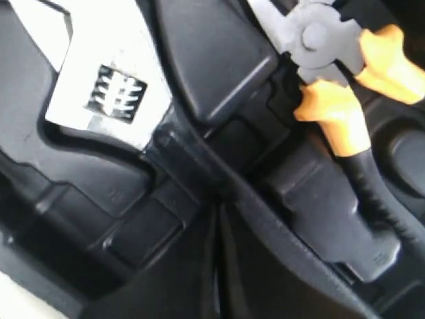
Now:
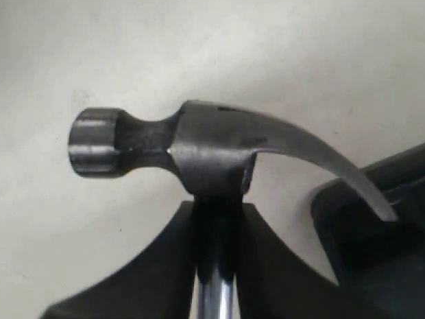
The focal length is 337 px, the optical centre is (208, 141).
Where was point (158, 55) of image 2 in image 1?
out of view
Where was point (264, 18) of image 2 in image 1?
out of view
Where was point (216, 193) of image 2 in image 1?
moved
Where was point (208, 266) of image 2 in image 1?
moved
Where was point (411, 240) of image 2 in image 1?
out of view
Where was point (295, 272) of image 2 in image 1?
on the gripper
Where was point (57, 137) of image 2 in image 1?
out of view
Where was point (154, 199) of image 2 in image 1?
out of view
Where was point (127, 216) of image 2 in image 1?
out of view
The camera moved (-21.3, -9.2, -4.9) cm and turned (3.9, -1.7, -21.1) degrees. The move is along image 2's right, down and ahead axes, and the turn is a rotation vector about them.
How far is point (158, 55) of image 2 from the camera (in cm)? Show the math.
Match in image 1: out of view, so can't triangulate
Depth by eye ≈ 17.3 cm
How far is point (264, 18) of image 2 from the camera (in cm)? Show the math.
Match in image 1: out of view, so can't triangulate
Depth by eye ≈ 16.7 cm
